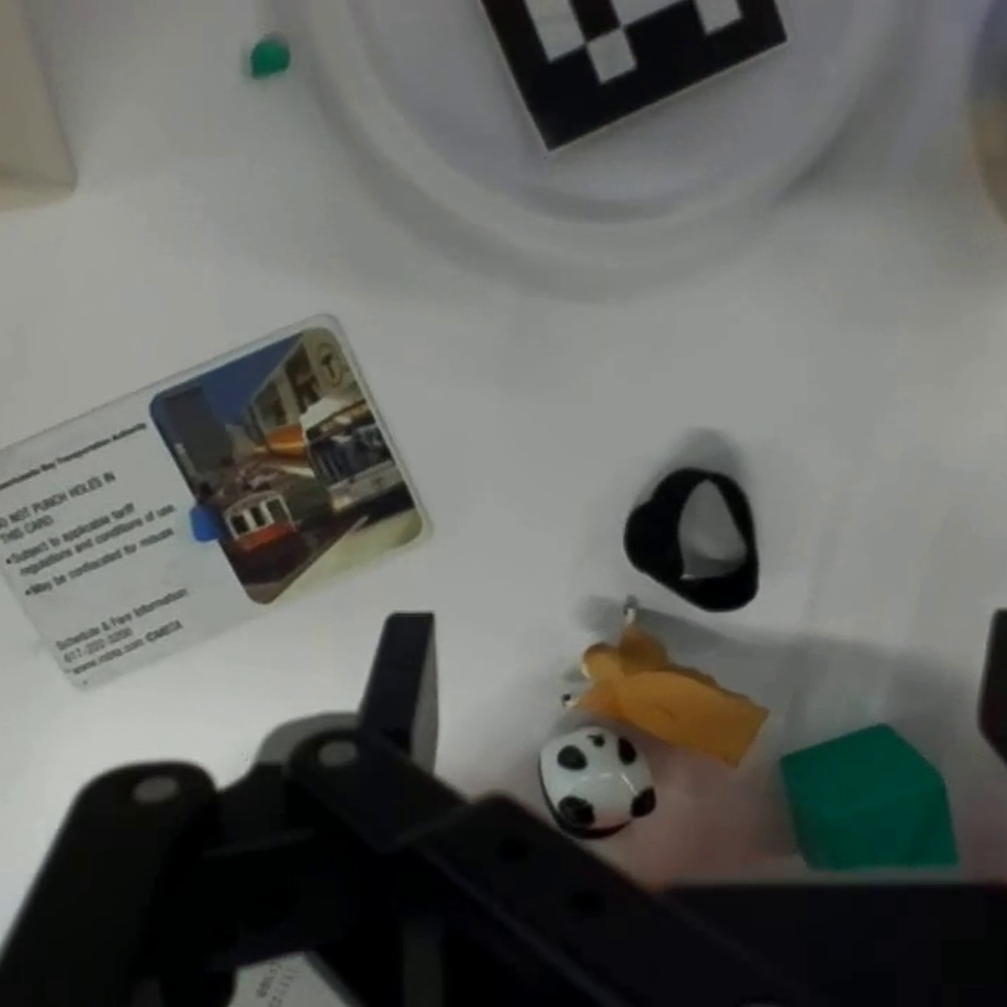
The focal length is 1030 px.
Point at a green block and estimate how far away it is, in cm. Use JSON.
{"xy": [872, 799], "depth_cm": 23.0}
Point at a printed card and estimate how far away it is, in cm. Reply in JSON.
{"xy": [95, 560], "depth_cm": 21.7}
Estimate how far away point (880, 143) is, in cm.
21.6
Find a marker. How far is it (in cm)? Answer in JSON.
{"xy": [631, 56], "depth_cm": 20.3}
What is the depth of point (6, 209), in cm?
19.0
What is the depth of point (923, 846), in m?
0.232
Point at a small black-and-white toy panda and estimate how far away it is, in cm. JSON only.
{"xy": [597, 781], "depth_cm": 22.6}
